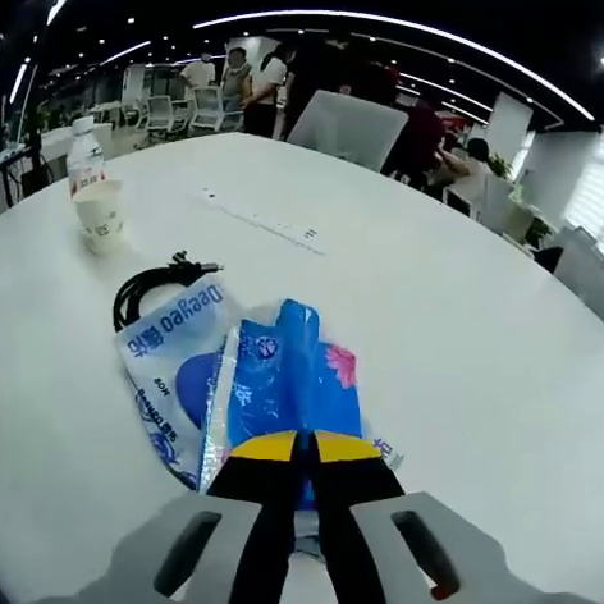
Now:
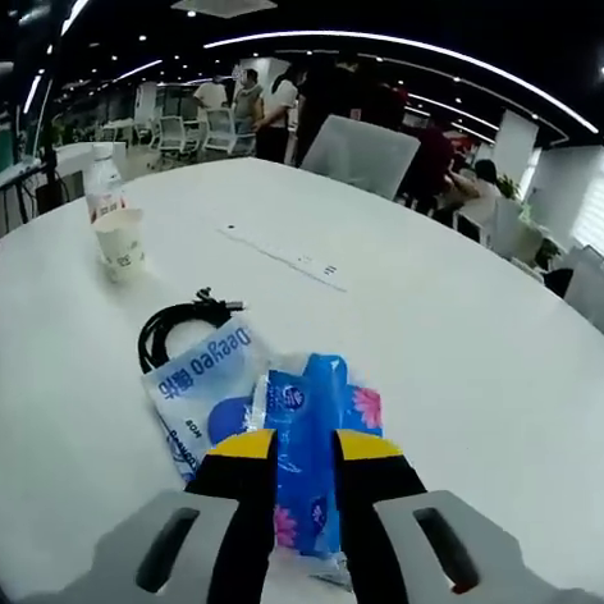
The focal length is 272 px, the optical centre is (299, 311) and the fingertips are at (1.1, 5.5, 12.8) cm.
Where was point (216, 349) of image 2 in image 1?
[187, 306]
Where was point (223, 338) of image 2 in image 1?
[194, 295]
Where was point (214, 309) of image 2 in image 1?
[189, 271]
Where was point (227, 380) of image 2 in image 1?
[196, 338]
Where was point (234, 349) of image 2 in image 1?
[205, 306]
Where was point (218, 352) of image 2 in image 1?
[188, 309]
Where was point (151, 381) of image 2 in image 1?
[121, 340]
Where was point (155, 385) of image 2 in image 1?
[125, 344]
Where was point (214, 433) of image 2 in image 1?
[182, 390]
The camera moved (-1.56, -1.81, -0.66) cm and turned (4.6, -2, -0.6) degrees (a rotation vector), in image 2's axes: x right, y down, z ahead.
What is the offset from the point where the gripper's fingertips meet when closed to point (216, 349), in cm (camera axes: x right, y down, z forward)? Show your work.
Match in image 1: (187, 306)
Lens distortion: too large to triangulate
Depth: about 21.8 cm
Right of the camera: about -6.9 cm
Down from the camera: about 3.2 cm
Offset = (right, down, depth) - fingertips = (-6.9, 3.2, 21.8) - (1.1, 5.5, 12.8) = (-8.0, -2.3, 9.0) cm
Between the fingers? no
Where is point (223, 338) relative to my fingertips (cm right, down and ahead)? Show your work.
Match in image 1: (194, 295)
Lens distortion: too large to triangulate
Depth: about 22.3 cm
Right of the camera: about -6.5 cm
Down from the camera: about 2.3 cm
Offset = (right, down, depth) - fingertips = (-6.5, 2.3, 22.3) - (1.1, 5.5, 12.8) = (-7.6, -3.2, 9.5) cm
Between the fingers? no
